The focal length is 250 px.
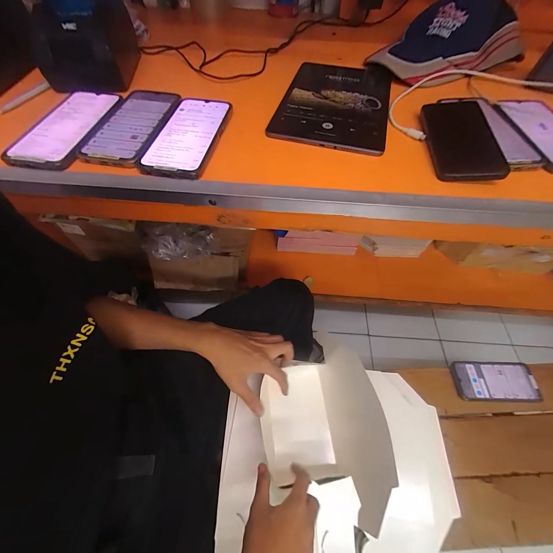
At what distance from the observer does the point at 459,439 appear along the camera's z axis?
50.8 cm

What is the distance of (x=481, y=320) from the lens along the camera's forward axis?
3.775 ft

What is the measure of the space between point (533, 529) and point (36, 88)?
111.1cm

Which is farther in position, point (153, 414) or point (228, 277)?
point (228, 277)

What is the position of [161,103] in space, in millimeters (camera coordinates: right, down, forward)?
(-172, -258, 379)

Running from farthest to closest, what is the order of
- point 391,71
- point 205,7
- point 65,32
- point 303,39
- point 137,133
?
point 205,7, point 303,39, point 391,71, point 65,32, point 137,133

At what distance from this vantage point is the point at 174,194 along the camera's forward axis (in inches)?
11.53

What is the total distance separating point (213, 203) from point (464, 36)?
571 mm

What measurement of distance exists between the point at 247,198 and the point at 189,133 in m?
0.141

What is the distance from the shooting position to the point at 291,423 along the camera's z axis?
1.599ft

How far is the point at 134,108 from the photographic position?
0.373 meters

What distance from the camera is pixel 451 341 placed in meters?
1.090

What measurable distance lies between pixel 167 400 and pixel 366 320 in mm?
900

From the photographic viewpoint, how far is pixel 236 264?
28.98 inches

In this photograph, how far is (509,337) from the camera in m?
1.110

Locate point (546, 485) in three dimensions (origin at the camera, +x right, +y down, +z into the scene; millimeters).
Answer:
(498, 386, 469)

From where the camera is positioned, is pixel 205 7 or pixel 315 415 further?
pixel 205 7

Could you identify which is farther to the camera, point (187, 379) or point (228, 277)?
point (228, 277)

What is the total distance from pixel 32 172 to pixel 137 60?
1.256 ft

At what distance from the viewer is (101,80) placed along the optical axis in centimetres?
40.8

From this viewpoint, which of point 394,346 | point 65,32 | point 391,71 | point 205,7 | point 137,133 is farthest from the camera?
point 394,346

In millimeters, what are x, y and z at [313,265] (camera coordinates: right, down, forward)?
(140, -43, 960)

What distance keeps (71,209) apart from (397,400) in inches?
25.01
